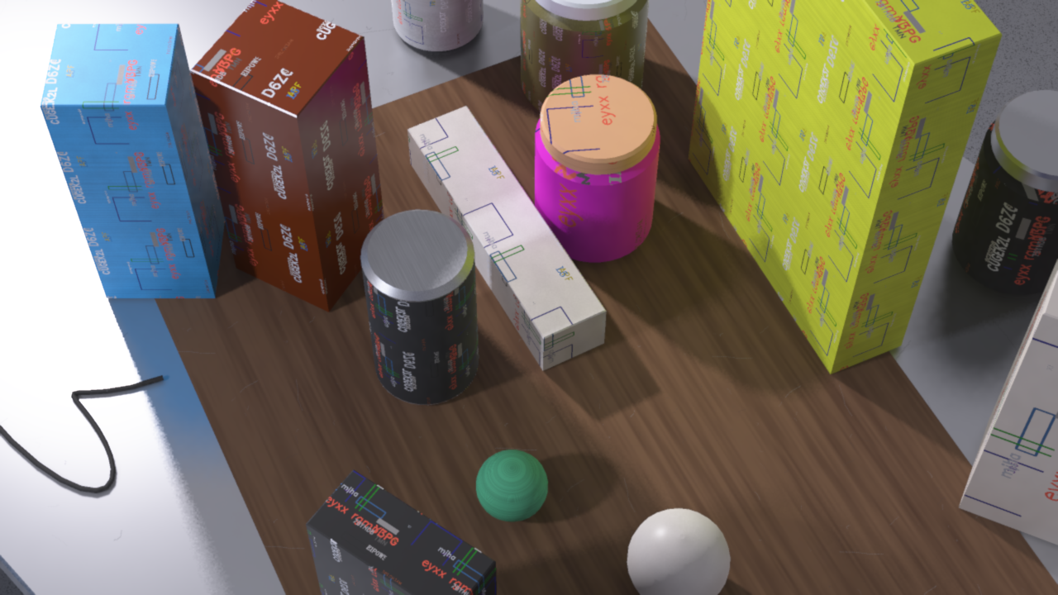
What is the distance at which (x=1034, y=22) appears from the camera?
7.192 ft

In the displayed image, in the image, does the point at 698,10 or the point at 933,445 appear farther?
the point at 698,10

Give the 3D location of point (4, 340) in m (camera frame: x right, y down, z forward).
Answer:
(-0.337, 0.027, 1.114)

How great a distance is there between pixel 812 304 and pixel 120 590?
45.5 centimetres

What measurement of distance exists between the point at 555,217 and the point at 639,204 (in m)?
0.055

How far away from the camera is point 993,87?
213.0 cm

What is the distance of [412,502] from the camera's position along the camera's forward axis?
104.7 centimetres

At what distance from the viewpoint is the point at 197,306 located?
3.704ft

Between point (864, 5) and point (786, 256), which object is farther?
point (786, 256)

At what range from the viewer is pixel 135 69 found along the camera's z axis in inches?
39.04

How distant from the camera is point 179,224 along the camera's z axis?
3.498 ft

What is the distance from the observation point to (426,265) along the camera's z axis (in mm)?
997

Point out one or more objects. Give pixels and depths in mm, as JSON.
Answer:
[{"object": "jar", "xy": [597, 166], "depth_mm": 1065}]

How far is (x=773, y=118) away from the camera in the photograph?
41.08 inches

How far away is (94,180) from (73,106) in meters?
0.067

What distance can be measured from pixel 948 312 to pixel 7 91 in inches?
26.47

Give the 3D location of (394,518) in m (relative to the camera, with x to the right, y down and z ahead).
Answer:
(-0.067, 0.110, 0.859)

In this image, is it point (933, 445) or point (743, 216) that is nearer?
point (933, 445)
